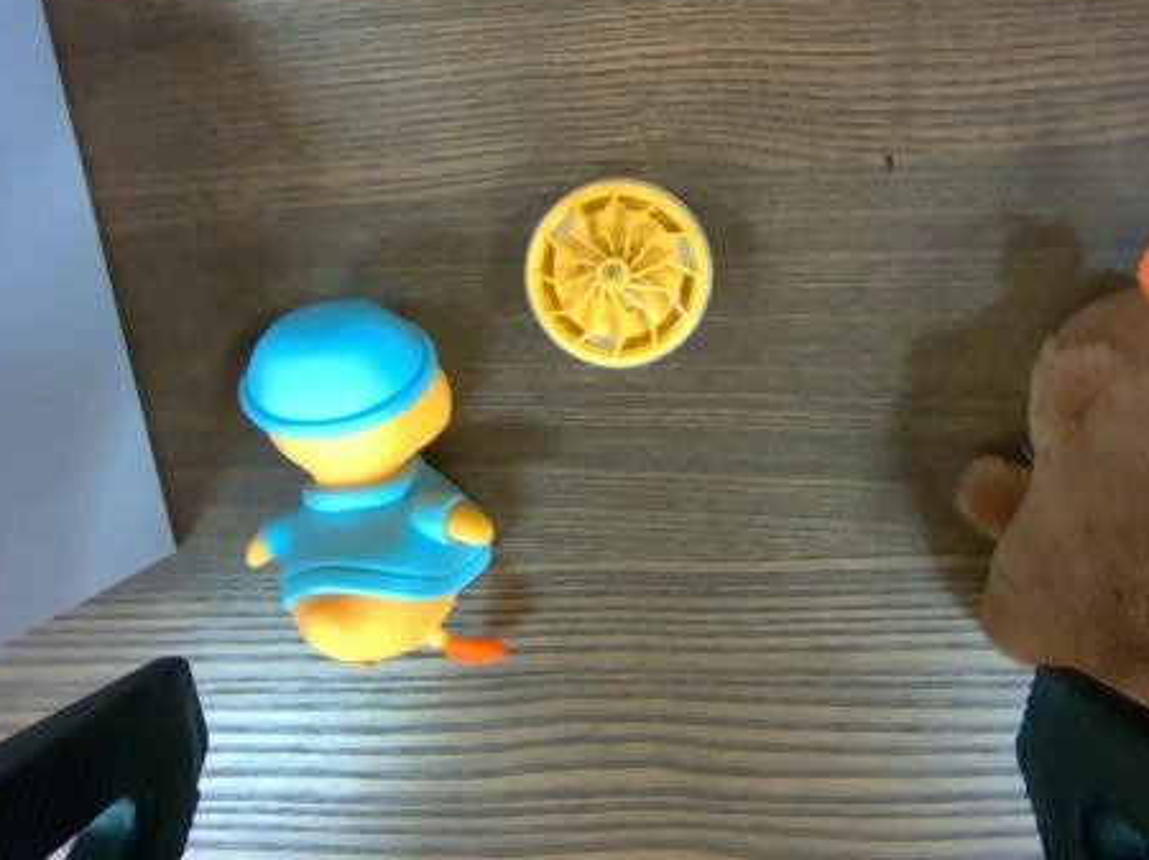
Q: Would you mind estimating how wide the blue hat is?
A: 50 mm wide.
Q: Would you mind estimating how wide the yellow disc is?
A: 50 mm wide.
